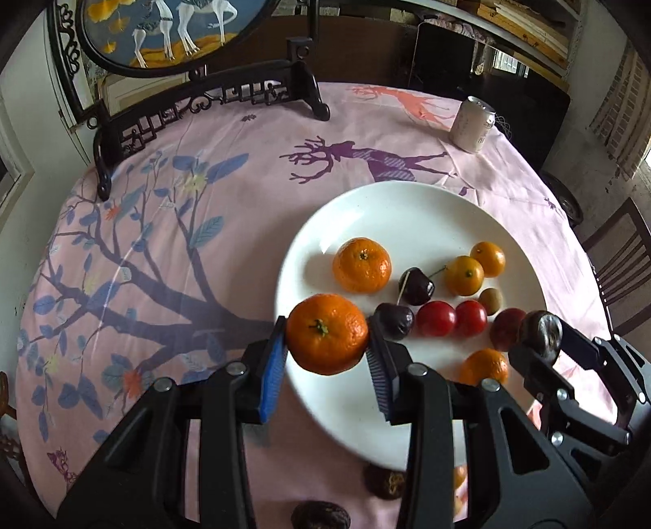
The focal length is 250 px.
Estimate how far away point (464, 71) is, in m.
1.60
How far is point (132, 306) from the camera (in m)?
0.18
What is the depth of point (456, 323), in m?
0.17
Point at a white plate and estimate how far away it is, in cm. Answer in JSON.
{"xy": [423, 224], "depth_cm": 23.8}
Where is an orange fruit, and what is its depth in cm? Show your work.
Pixel: (326, 331)
Edges: (285, 334), (368, 334)
Apparent size = 368 − 285 = 83 px
Real size ≈ 3.7 cm
Depth = focal length × real size / apparent size = 250 × 3.7 / 83 = 11.1 cm
